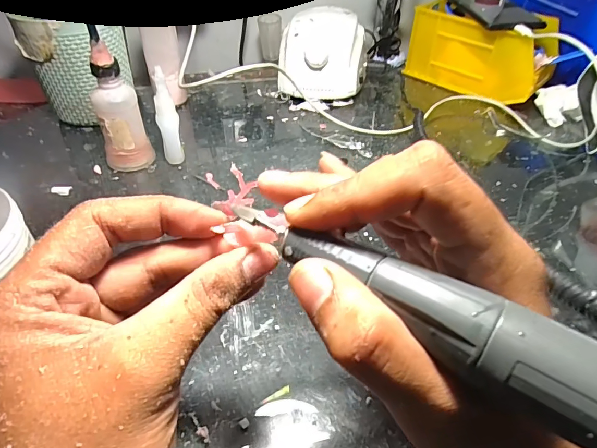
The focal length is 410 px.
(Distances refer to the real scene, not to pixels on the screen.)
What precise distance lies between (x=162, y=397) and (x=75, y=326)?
37 mm

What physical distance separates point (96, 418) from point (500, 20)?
740mm

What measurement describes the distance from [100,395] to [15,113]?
460 millimetres

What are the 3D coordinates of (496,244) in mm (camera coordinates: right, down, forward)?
(59, 6, 119)

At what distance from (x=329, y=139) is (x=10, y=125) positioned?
341 mm

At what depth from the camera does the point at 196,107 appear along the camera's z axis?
48.8cm

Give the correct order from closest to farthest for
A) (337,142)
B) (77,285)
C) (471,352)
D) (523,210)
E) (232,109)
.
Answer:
1. (471,352)
2. (77,285)
3. (523,210)
4. (337,142)
5. (232,109)

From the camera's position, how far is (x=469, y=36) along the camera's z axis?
19.40 inches

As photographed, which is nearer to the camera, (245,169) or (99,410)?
(99,410)

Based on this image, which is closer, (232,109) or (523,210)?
(523,210)

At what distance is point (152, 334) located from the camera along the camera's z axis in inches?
5.35

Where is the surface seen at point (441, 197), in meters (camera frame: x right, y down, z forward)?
(0.041, -0.008, 0.116)

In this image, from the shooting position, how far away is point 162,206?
15.9cm

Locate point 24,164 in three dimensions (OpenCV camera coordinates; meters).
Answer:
(-0.260, -0.057, 0.395)

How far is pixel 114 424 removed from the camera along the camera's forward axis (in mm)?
122

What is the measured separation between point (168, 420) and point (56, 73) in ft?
1.275

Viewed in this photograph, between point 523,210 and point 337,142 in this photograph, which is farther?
point 337,142

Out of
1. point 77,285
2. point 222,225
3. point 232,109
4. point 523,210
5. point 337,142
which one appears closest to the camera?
point 77,285

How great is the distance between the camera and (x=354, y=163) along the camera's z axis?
1.363ft

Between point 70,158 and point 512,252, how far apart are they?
1.340 feet

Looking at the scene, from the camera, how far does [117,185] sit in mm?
374

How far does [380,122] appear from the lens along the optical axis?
0.480 meters

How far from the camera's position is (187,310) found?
0.471 ft
